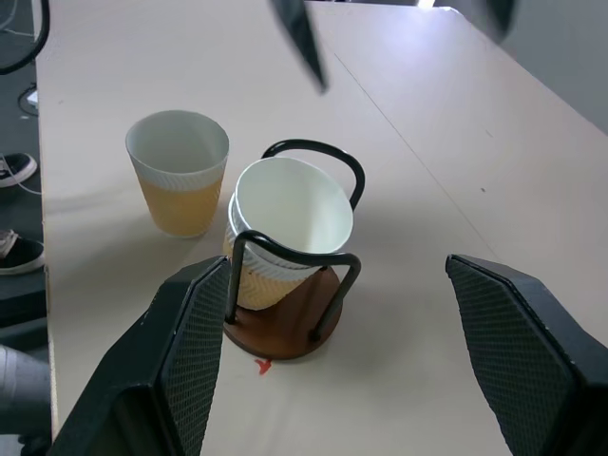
The cup at x=176, y=147 is approximately 6.7 cm in width.
In real life, the cup at x=176, y=147 is about 9.9 cm long.
